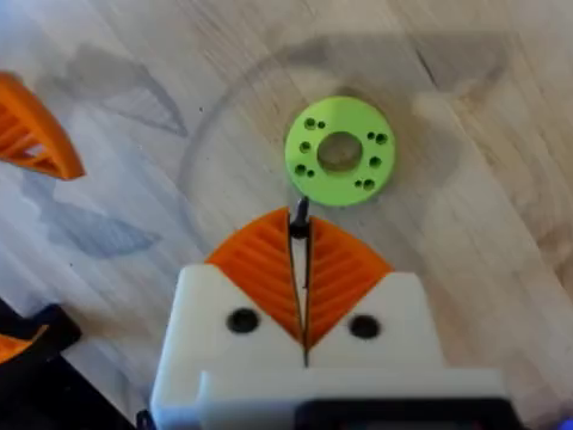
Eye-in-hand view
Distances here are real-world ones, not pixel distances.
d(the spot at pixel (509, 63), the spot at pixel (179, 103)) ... 26 cm
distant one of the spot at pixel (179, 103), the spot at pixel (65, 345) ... The spot at pixel (65, 345)
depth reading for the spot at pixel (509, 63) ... 33 cm
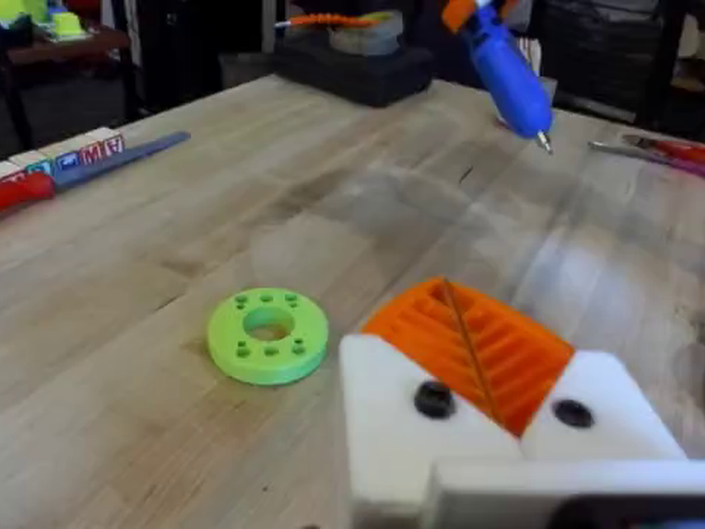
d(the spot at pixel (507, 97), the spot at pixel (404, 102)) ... 41 cm
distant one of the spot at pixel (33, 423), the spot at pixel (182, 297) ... The spot at pixel (182, 297)
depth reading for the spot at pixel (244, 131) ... 72 cm
